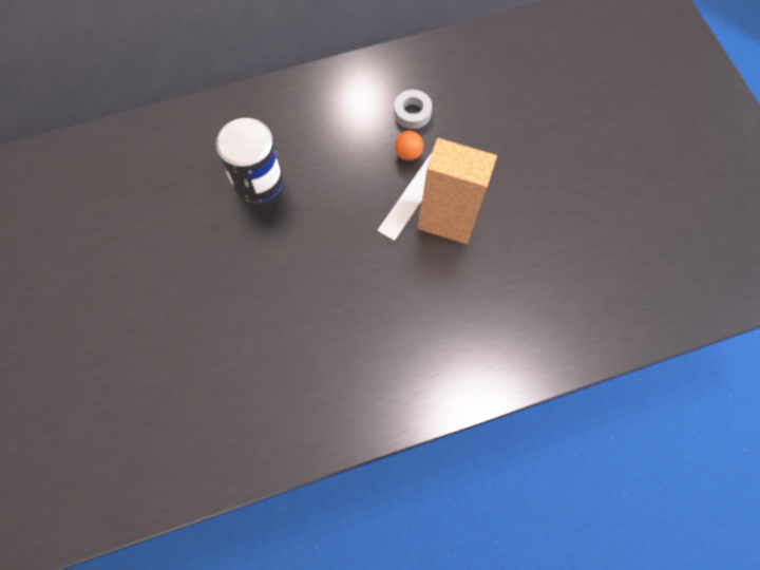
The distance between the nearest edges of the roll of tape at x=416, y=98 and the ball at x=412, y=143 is 24 millimeters.
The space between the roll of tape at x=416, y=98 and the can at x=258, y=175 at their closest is 196 millimeters.
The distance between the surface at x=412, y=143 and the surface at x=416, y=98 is 100 millimeters.
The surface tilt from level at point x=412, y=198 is 0°.
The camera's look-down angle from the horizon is 70°.
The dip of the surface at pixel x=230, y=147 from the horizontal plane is 0°.
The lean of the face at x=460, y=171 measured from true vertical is 89°.
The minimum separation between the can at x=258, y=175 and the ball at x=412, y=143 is 171 millimeters.
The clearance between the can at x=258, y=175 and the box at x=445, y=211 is 211 millimeters.
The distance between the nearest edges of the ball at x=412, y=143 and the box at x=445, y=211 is 67 millimeters.
